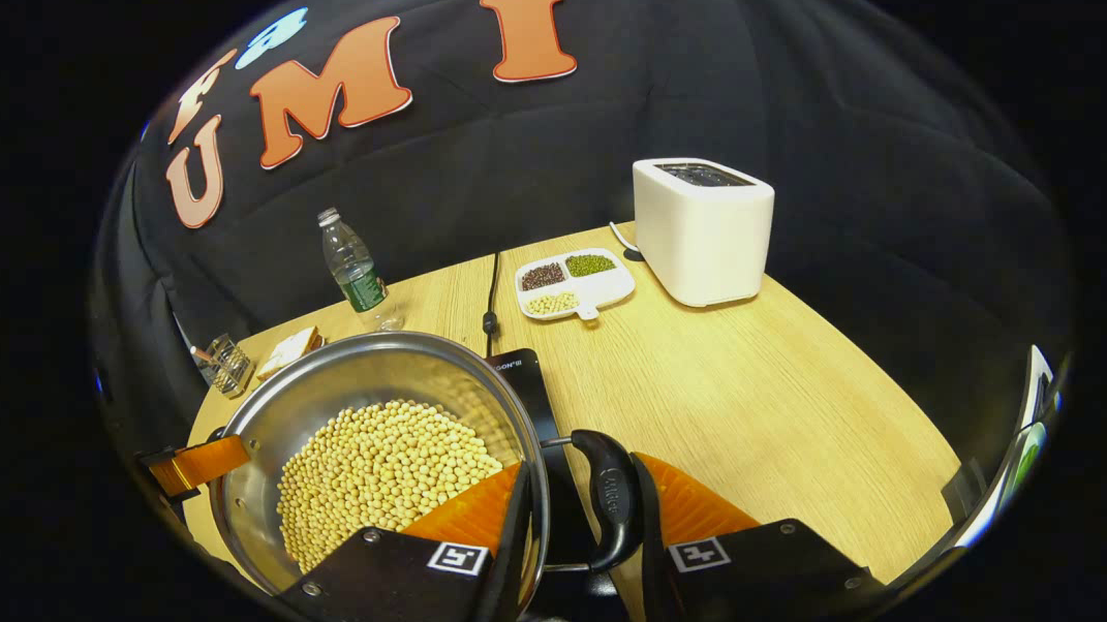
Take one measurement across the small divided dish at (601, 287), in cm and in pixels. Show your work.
Real size ~ 15.4 cm
Edges: (517, 299), (630, 275)
Apparent size = sqrt((630 - 517)**2 + (299 - 275)**2) = 116 px
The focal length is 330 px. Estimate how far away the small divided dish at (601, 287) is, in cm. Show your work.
Depth = focal length * real size / apparent size = 330 * 15.4 / 116 = 43.8 cm
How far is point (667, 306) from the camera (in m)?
0.377
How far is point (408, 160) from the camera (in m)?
0.483
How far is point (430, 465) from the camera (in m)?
0.187
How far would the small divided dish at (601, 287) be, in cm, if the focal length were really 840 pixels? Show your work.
Depth = focal length * real size / apparent size = 840 * 15.4 / 116 = 111.5 cm
